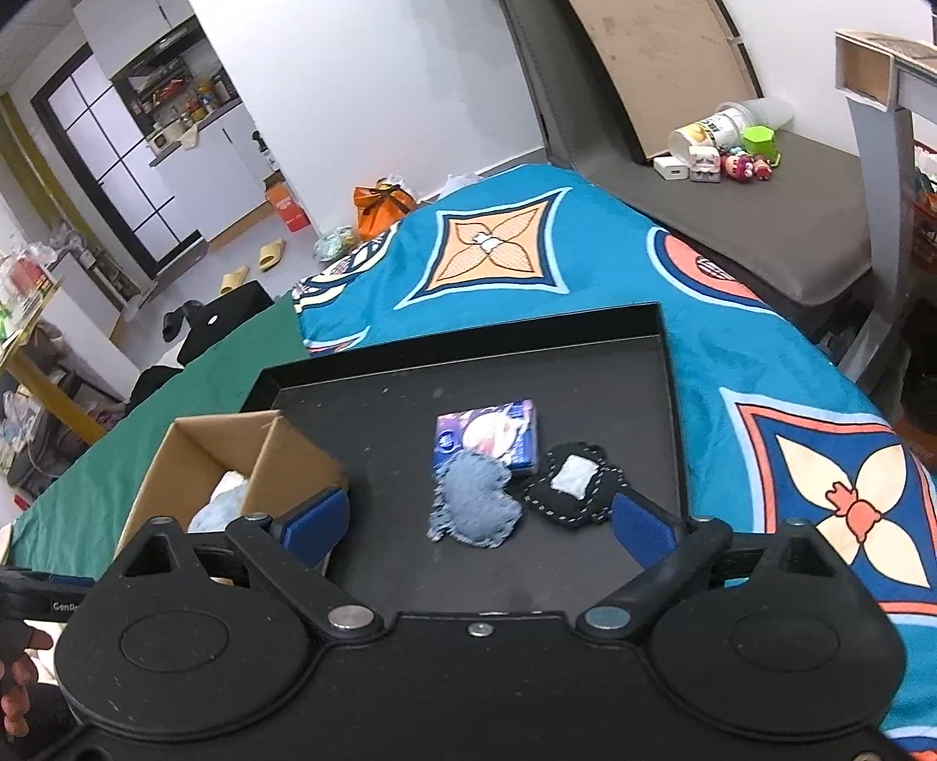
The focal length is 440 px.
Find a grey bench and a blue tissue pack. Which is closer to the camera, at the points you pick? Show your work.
Grey bench: pixel (762, 204), depth ≈ 42.4 cm
Blue tissue pack: pixel (492, 438), depth ≈ 29.0 cm
Depths: 29.0 < 42.4
Answer: blue tissue pack
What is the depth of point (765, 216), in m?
0.41
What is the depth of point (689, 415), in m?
0.27
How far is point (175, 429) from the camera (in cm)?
31.5
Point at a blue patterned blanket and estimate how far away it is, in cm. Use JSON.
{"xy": [674, 274], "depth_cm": 34.9}
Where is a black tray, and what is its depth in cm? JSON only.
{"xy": [586, 362], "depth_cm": 32.7}
